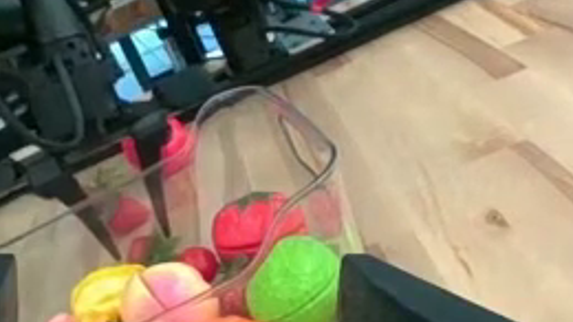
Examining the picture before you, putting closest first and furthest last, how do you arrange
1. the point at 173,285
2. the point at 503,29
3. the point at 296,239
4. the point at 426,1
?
1. the point at 296,239
2. the point at 173,285
3. the point at 503,29
4. the point at 426,1

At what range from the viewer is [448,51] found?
0.66 metres

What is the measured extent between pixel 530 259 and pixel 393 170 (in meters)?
0.14

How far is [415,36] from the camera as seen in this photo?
2.363ft

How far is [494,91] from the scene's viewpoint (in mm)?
556

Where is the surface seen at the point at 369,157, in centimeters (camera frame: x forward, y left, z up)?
(53.7, -5.5, 0.2)

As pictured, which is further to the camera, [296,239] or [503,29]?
[503,29]

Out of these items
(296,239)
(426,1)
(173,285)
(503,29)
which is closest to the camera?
(296,239)

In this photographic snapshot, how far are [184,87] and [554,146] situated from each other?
23.3 cm

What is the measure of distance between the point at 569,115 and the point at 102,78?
0.29 metres

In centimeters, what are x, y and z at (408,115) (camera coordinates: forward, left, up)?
(57.5, -8.8, 3.4)

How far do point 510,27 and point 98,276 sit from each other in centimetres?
43.4

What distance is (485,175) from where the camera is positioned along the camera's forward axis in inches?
18.36

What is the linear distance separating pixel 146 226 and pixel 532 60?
0.32 metres

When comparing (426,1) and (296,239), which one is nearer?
(296,239)

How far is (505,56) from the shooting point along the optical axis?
60.3cm

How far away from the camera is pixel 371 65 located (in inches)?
27.64

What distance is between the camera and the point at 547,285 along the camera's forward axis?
36.4 cm

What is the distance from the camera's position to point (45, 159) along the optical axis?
472 millimetres

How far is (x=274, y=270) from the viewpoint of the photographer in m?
0.31

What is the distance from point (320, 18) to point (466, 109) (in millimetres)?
286

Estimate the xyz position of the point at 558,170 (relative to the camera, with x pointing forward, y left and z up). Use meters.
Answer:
(0.441, -0.147, -0.006)
